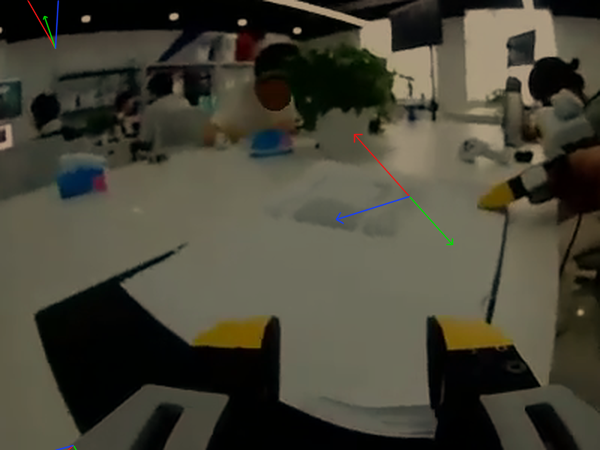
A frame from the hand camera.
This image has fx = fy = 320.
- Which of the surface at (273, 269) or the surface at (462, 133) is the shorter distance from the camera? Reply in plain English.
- That would be the surface at (273, 269).
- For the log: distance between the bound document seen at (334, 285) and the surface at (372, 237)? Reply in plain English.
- Somewhere around 9.1 centimetres.
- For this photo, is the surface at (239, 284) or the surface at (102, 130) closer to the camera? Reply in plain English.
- Should be the surface at (239, 284).
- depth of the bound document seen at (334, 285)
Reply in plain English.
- Looks like 25.9 centimetres.
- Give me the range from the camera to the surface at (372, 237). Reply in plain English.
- Its depth is about 32.7 centimetres.
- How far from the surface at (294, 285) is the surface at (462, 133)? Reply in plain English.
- 124.8 centimetres
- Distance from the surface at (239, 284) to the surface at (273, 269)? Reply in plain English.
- ~3.8 centimetres
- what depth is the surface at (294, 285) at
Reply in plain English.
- The depth is 26.5 centimetres.
